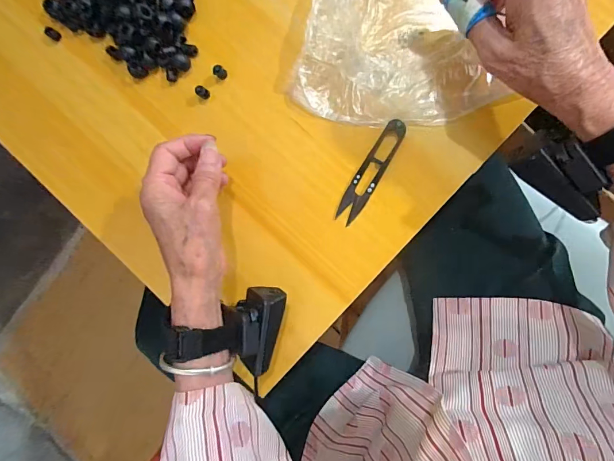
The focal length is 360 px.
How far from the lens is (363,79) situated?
1.042 feet

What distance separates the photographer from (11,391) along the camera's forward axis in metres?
1.013

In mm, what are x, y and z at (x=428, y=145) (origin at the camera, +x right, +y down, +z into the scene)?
(109, -76, 311)

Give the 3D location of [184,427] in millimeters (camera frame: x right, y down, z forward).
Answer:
(-88, 143, 266)

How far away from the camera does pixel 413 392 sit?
0.325 m

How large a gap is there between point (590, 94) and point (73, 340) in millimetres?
1206

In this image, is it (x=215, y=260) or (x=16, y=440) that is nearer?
(x=215, y=260)

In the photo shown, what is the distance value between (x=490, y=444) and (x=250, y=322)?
7.73 inches

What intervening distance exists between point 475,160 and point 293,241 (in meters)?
0.183

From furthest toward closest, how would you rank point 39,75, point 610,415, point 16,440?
point 16,440 → point 39,75 → point 610,415

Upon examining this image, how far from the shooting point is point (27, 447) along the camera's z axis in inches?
36.66

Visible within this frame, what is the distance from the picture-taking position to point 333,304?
0.344m

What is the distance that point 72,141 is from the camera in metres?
0.390

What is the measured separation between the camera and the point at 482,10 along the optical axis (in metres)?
0.234

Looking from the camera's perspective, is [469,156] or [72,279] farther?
[72,279]

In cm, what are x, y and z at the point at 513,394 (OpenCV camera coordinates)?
(16.6, 13.1, 27.5)

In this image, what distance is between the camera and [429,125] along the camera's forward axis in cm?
30.9

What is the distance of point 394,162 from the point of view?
31.9 centimetres

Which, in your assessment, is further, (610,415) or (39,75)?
(39,75)

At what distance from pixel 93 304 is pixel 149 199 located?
906 millimetres

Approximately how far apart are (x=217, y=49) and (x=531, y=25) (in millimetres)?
270

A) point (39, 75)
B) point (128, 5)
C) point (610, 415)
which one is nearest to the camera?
point (610, 415)

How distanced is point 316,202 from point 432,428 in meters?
0.211
